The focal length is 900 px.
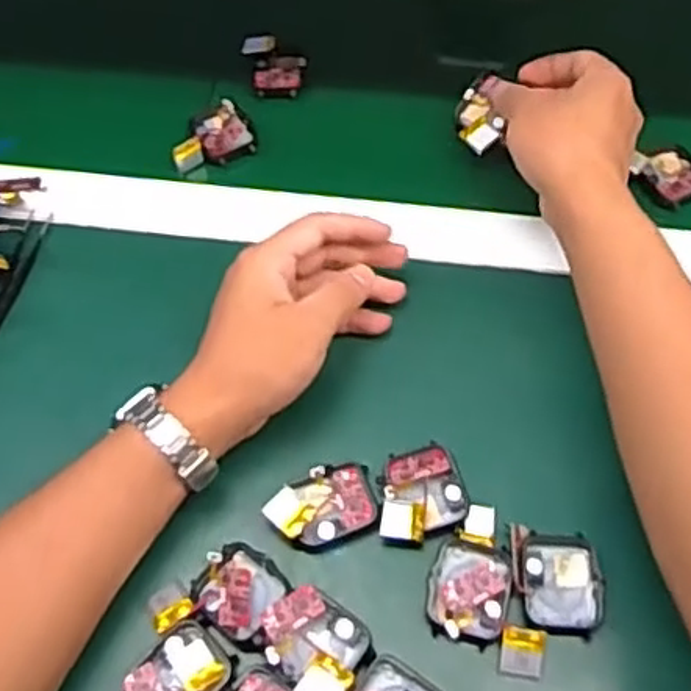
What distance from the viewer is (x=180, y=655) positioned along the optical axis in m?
0.43

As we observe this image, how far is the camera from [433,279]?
52.3 centimetres

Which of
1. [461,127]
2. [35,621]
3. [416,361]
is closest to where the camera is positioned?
[35,621]

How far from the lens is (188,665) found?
42.8cm

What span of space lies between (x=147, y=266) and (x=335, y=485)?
0.675 ft

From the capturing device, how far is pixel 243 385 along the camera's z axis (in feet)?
1.45

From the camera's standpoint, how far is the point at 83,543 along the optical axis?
0.41m

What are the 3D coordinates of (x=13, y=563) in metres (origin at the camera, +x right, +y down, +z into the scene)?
(-0.145, 0.094, 0.402)

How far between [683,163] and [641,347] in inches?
8.20

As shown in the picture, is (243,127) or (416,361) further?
(243,127)

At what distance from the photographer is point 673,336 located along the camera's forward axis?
404 mm

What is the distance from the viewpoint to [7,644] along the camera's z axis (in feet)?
1.28

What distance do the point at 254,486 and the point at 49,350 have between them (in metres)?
0.16

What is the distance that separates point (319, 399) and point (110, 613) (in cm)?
15.1

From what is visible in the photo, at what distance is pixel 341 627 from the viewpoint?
433 mm

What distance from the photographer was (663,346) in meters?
0.40

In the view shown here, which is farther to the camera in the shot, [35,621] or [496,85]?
[496,85]

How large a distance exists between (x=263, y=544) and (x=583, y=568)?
0.16 m

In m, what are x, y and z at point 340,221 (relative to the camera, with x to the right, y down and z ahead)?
(-0.003, -0.067, 0.476)

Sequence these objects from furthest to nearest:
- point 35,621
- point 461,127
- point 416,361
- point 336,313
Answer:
point 461,127, point 416,361, point 336,313, point 35,621

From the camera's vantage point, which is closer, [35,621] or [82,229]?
[35,621]

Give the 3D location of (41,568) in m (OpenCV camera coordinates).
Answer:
(-0.133, 0.096, 0.402)

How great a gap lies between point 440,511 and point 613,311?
0.428ft
